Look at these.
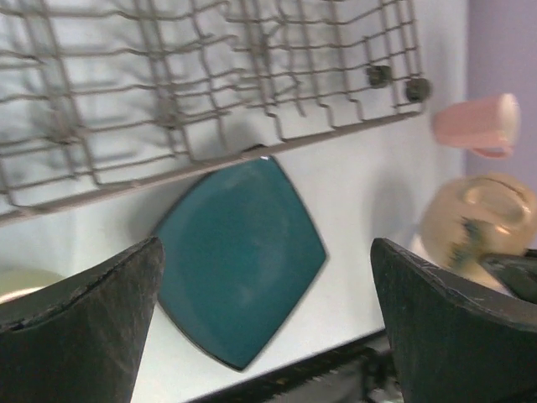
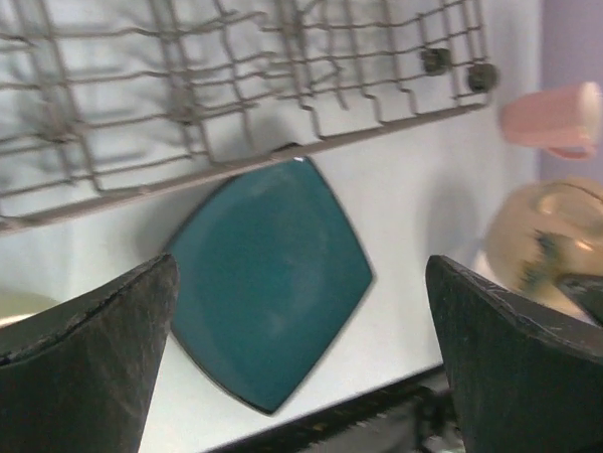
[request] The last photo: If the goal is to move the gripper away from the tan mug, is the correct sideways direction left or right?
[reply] Left.
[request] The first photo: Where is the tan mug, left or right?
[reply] Right.
